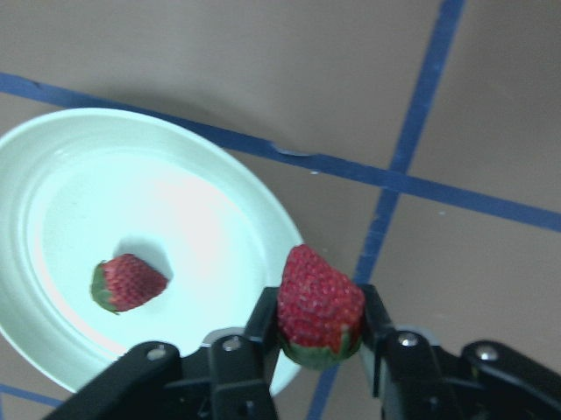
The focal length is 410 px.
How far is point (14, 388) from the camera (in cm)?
29.6
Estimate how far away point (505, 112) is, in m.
0.19
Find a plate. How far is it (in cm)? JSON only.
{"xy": [100, 184], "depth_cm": 21.8}
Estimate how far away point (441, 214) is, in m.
0.21
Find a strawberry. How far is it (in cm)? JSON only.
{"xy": [320, 305], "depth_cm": 12.0}
